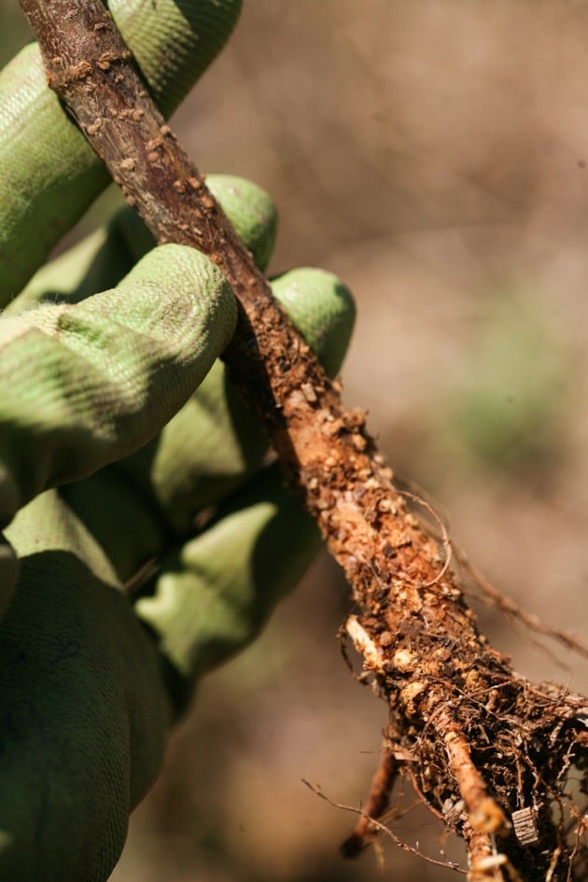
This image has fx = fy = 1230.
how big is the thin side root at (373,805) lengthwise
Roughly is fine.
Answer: 1 inch
